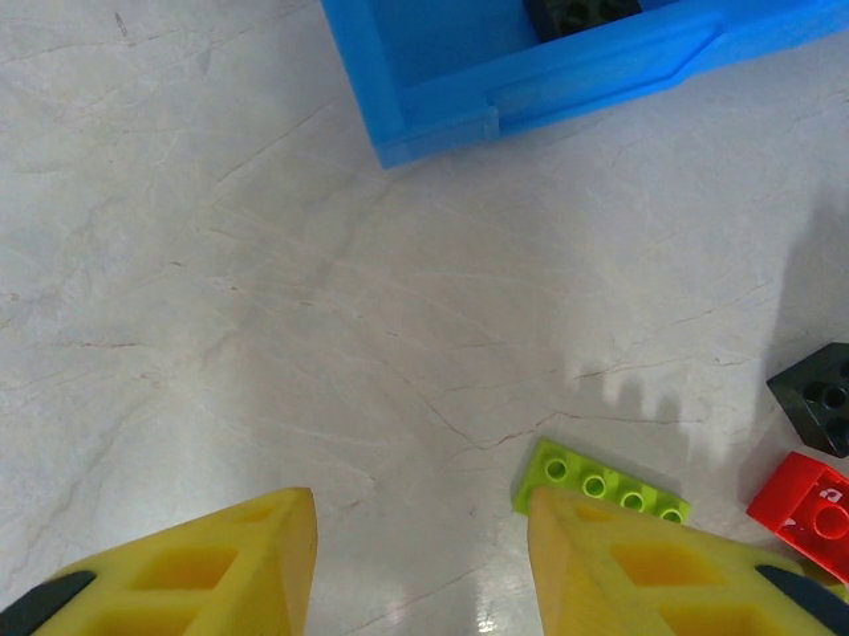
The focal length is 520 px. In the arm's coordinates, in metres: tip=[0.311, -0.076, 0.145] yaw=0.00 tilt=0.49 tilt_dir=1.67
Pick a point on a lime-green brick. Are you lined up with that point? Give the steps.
Lime-green brick: at (559, 467)
Where the gripper would land: (435, 412)
Gap right in the image: about 0.049 m
Gap up in the image: about -0.021 m
Image right, in the arm's axes = (cos(yaw), sin(yaw)) = (cos(0.00), sin(0.00)) = (1.000, 0.000)
Image up, in the arm's axes = (-sin(yaw), cos(yaw)) = (0.000, 1.000)
Move = gap right * image right + gap up * image up = 0.049 * (1.000, 0.000) + (-0.021) * (0.000, 1.000) = (0.049, -0.021) m
New position = tip + move = (0.311, -0.076) + (0.049, -0.021) = (0.360, -0.097) m
Distance to move = sqrt(0.049^2 + (-0.021)^2) = 0.053 m
Lined up (within 0.02 m)? 0.053 >= 0.02, so no
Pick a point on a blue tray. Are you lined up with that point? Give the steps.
Blue tray: at (467, 52)
Where the gripper would land: (435, 412)
Gap right in the image: about 0.015 m
Gap up in the image: about 0.149 m
Image right, in the arm's axes = (cos(yaw), sin(yaw)) = (cos(0.00), sin(0.00)) = (1.000, 0.000)
Image up, in the arm's axes = (-sin(yaw), cos(yaw)) = (0.000, 1.000)
Move = gap right * image right + gap up * image up = 0.015 * (1.000, 0.000) + 0.149 * (0.000, 1.000) = (0.015, 0.149) m
New position = tip + move = (0.311, -0.076) + (0.015, 0.149) = (0.326, 0.073) m
Distance to move = sqrt(0.015^2 + 0.149^2) = 0.150 m
Lined up (within 0.02 m)? 0.150 >= 0.02, so no
